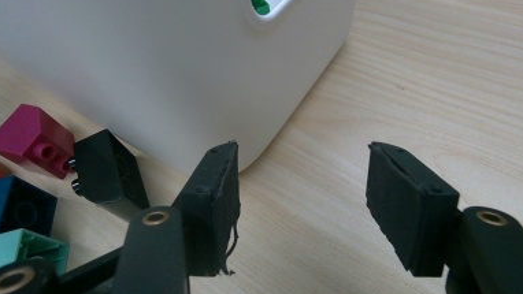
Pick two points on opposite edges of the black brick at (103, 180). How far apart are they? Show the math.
Physical size ≈ 3.6 cm
Endpoints: (77, 193), (137, 164)
Size in the image = √((137 − 77)² + (193 − 164)²) = 67 px
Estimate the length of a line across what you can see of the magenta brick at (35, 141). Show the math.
Physical size ≈ 3.1 cm
Endpoints: (25, 163), (48, 116)
Size in the image = √((48 − 25)² + (163 − 116)²) = 52 px
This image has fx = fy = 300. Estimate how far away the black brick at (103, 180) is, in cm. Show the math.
Depth = focal length × physical size ÷ size in the image = 300 × 3.6 ÷ 67 = 16.1 cm
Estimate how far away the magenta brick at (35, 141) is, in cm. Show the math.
Depth = focal length × physical size ÷ size in the image = 300 × 3.1 ÷ 52 = 17.9 cm
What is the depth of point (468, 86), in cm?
19.1
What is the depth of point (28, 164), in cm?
17.3
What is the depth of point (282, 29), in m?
0.121
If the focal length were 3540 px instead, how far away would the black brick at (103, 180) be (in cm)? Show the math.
Depth = focal length × physical size ÷ size in the image = 3540 × 3.6 ÷ 67 = 190.2 cm
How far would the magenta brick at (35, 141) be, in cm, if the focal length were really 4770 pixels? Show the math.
Depth = focal length × physical size ÷ size in the image = 4770 × 3.1 ÷ 52 = 284.4 cm
